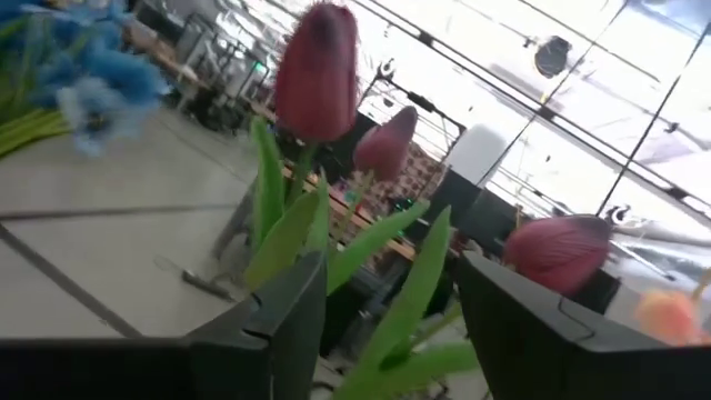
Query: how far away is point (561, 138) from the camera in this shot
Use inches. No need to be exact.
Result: 125 in
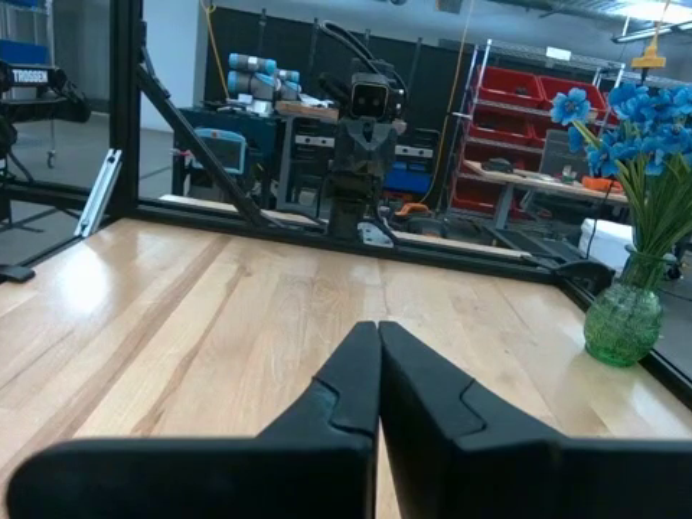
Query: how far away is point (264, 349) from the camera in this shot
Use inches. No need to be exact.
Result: 17 in
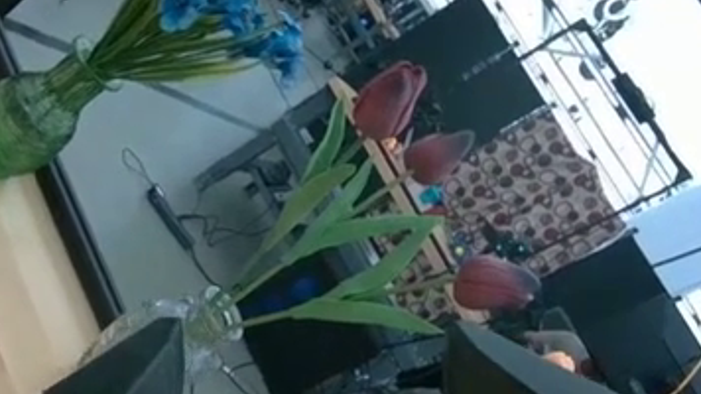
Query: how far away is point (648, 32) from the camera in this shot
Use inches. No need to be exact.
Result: 135 in
